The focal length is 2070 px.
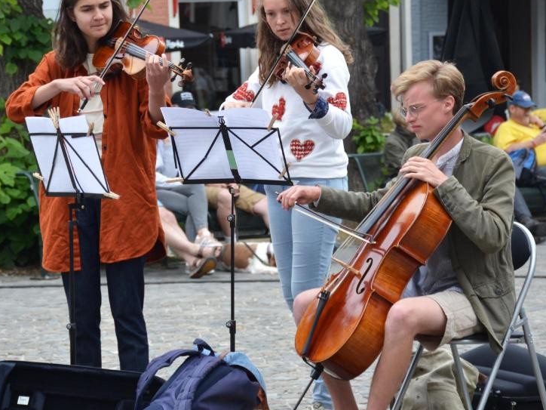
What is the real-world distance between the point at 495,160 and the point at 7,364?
1.88 metres

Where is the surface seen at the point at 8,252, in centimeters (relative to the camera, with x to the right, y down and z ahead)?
(-209, 38, 1632)

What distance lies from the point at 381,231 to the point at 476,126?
13154 mm

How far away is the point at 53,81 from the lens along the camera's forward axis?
7596mm

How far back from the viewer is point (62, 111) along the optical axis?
7890mm

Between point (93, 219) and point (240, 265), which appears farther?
point (240, 265)

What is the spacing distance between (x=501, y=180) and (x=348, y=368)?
90 centimetres

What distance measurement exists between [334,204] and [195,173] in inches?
20.9

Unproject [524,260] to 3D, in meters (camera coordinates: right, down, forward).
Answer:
(0.94, 0.21, 7.74)

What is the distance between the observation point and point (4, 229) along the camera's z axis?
16.3m

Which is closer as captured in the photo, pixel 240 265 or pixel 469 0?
pixel 240 265

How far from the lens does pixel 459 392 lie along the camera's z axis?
309 inches

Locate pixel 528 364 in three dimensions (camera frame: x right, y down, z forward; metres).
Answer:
(1.00, 0.63, 8.14)

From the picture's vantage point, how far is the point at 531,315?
12.4 meters

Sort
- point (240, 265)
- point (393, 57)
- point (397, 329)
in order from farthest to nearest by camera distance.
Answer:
point (393, 57) → point (240, 265) → point (397, 329)

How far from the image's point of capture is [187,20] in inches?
1221

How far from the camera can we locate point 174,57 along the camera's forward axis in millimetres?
30630

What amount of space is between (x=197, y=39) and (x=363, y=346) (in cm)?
1833

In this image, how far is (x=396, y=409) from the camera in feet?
25.5

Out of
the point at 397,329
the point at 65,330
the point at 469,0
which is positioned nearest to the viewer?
the point at 397,329

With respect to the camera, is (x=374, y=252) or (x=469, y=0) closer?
(x=374, y=252)

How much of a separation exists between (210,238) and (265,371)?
611 centimetres

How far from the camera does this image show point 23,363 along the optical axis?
7380 mm
